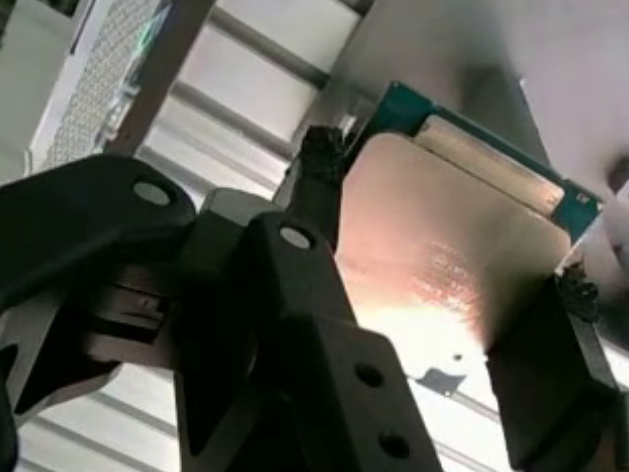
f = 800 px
I'd like the distance from the camera to the spot at x=55, y=454. Answer in a sentence. Its depth is about 51.2 cm.
Is the spot at x=597, y=105 farther from the camera than the spot at x=79, y=37, or is it the other way around? Answer in a sentence. The spot at x=597, y=105 is further.
What depth does the camera see the spot at x=380, y=426 at? Tell me briefly. Roughly 7.8 cm.
Next, the distance between the spot at x=597, y=105 and the spot at x=55, y=454. Answer in a sentence. I get 38.5 cm.
What is the Euclidean distance between the spot at x=380, y=426 and the spot at x=460, y=265? Tell me briefly. Best guess: 7.6 cm.
Give me the range from the camera to the spot at x=502, y=31. Tell me briefly. Roughly 36.0 cm from the viewpoint.
Say whether the spot at x=460, y=265 is located less than 6 cm from the camera that shot this. Reply YES or NO. NO
